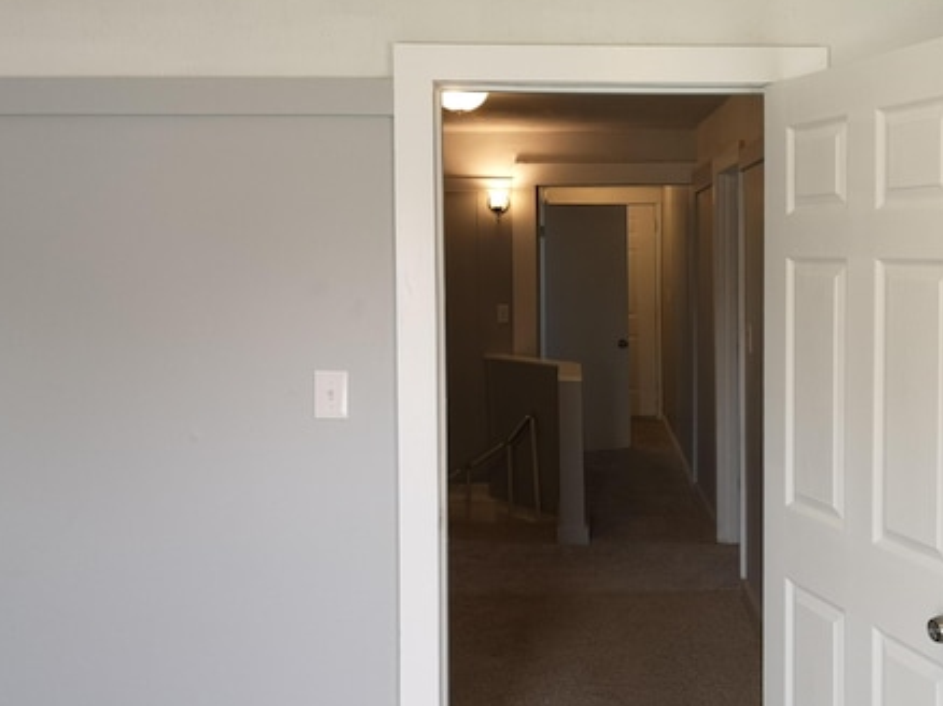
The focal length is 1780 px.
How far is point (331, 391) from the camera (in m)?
4.168
